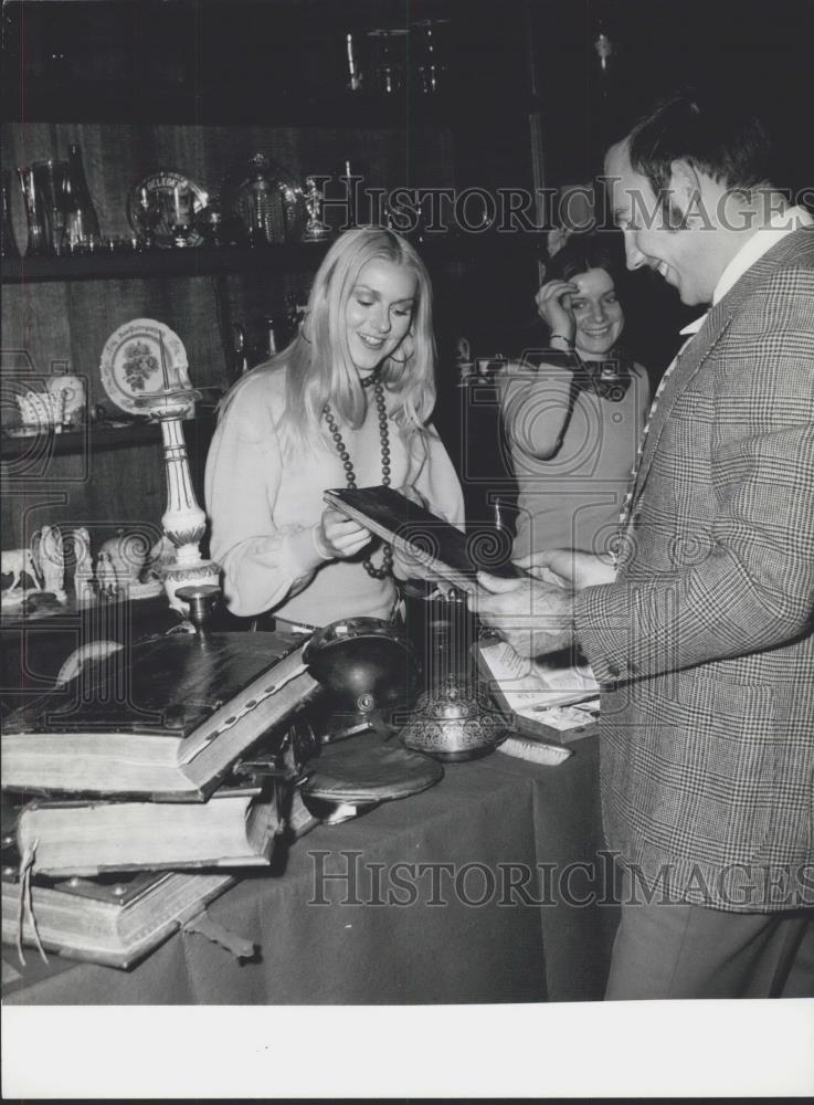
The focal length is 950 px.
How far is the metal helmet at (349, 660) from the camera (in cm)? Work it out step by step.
Opposite edges: (303, 660), (408, 660)
Physical size ≈ 14.2 cm
Size in pixels = 408 − 303 = 105 px
Distance from the camera = focal length × physical size ÷ size in pixels = 950 × 14.2 ÷ 105 = 128.5 cm
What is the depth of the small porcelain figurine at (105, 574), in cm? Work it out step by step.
Opposite edges: (99, 551), (111, 598)
Physical size ≈ 13.4 cm
Size in pixels = √((111 − 99)² + (598 − 551)²) = 49 px
Distance from the camera = focal length × physical size ÷ size in pixels = 950 × 13.4 ÷ 49 = 259.8 cm
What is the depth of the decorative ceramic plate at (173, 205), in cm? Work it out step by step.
Opposite edges: (127, 205), (209, 205)
Physical size ≈ 23.7 cm
Size in pixels = 209 − 127 = 82 px
Distance from the camera = focal length × physical size ÷ size in pixels = 950 × 23.7 ÷ 82 = 274.6 cm
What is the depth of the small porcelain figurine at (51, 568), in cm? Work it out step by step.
Opposite edges: (55, 526), (58, 601)
Physical size ≈ 20.0 cm
Size in pixels = √((58 − 55)² + (601 − 526)²) = 75 px
Distance from the camera = focal length × physical size ÷ size in pixels = 950 × 20.0 ÷ 75 = 253.3 cm
